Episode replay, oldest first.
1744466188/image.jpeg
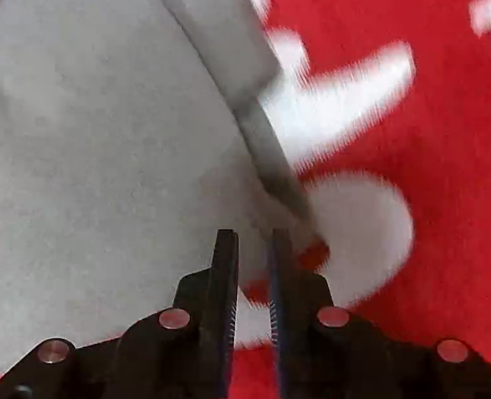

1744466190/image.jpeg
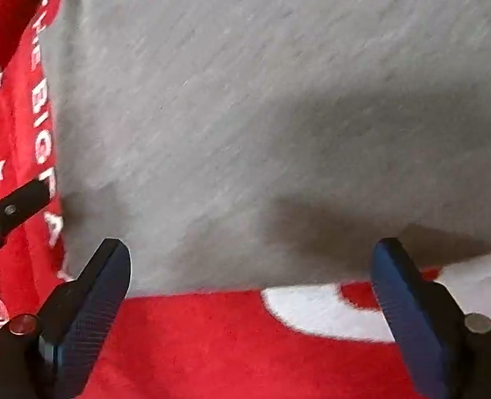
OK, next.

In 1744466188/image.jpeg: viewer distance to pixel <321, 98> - 17 cm
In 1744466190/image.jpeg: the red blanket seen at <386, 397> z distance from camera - 15 cm
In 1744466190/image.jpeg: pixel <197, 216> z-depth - 19 cm
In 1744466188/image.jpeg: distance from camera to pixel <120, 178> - 21 cm
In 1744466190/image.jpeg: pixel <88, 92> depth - 24 cm
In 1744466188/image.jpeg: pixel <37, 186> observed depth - 23 cm
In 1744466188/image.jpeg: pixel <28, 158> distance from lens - 23 cm
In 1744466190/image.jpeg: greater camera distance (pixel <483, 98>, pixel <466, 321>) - pixel <483, 98>
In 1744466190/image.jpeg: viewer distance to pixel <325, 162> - 15 cm
